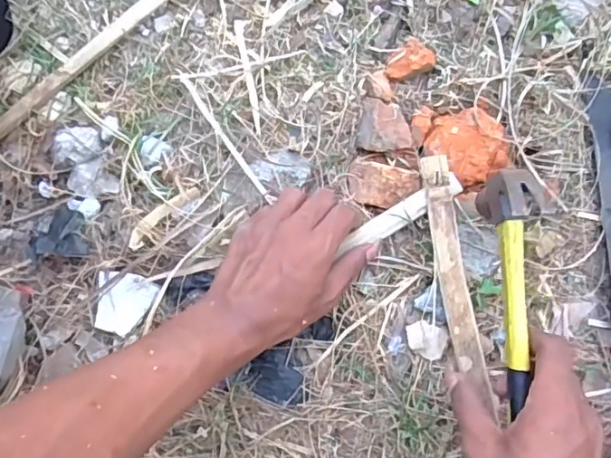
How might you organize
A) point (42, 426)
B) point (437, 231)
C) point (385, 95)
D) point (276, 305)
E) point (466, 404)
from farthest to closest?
point (385, 95)
point (437, 231)
point (276, 305)
point (466, 404)
point (42, 426)

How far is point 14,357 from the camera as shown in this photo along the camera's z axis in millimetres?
427

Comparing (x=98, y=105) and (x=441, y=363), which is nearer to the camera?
(x=441, y=363)

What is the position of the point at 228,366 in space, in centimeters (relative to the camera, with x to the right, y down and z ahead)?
(-4.8, 8.6, 33.9)

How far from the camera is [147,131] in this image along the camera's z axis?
1.500 ft

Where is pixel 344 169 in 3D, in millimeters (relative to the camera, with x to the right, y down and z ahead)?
(33, -50, 449)

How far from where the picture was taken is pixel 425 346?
0.402m

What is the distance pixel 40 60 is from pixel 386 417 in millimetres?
421

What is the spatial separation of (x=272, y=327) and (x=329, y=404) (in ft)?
0.303

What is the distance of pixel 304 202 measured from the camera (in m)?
0.399

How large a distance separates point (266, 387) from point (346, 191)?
0.170 metres

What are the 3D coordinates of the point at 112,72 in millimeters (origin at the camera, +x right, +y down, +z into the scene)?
(-169, -137, 481)

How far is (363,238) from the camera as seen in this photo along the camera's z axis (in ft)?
1.384

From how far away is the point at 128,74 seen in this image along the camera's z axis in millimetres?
477

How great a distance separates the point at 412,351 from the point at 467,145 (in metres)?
0.171

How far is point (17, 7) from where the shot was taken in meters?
0.479

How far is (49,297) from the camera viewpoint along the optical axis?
0.453 metres

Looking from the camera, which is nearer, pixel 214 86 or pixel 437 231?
pixel 437 231

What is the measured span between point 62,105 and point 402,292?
1.080 ft

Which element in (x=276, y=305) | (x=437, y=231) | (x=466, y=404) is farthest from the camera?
(x=437, y=231)

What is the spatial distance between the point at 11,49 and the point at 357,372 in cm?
40.3

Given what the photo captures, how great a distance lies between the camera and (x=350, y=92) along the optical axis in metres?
0.462
